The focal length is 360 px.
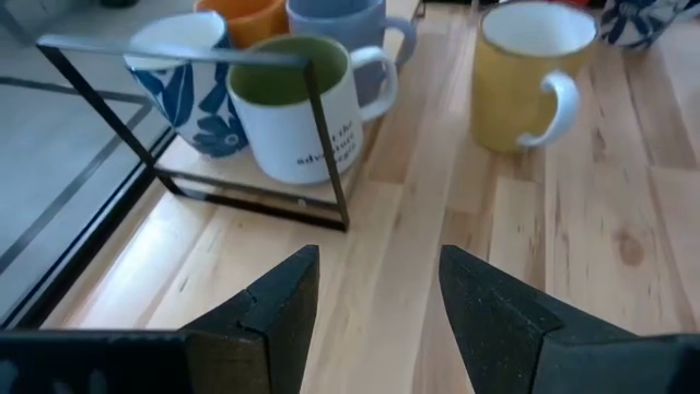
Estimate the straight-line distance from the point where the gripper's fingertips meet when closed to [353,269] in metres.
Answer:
0.202

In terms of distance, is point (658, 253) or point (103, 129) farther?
point (103, 129)

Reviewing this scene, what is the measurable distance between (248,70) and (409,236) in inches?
7.56

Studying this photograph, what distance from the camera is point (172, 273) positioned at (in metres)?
0.324

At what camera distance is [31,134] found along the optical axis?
1.903 m

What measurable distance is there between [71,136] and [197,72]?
2.122 m

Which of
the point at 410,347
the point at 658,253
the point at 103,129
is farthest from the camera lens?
the point at 103,129

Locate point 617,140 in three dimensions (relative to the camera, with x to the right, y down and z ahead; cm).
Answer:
(27.2, -6.1, 36.0)

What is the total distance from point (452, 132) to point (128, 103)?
219.7 centimetres

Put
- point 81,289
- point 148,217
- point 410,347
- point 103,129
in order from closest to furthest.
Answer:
point 410,347, point 81,289, point 148,217, point 103,129

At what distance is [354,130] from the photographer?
290mm

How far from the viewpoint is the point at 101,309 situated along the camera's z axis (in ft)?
1.017

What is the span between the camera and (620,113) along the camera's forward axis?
382 mm

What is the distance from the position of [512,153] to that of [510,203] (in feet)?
0.207

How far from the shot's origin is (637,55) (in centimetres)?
43.6

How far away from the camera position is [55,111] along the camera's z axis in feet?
6.623

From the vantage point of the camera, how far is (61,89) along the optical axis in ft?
7.068

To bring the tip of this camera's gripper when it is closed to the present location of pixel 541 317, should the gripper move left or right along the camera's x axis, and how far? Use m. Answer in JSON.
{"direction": "right", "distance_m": 0.024}

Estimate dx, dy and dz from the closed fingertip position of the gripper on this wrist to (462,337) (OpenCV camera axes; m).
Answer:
(0.018, 0.016, -0.019)

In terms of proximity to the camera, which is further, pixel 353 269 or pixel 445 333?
pixel 353 269

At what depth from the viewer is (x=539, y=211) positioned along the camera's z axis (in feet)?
1.055

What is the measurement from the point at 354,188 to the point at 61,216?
1.704 meters

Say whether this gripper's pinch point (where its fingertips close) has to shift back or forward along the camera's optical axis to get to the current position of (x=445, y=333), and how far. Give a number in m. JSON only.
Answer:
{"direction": "forward", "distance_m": 0.159}

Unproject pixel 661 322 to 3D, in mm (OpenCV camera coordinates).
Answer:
(225, 89, 256)

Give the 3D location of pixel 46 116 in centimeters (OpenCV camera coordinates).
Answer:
(-173.8, -47.7, 199.0)

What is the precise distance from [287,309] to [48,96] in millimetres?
2818

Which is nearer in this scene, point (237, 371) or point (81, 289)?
point (237, 371)
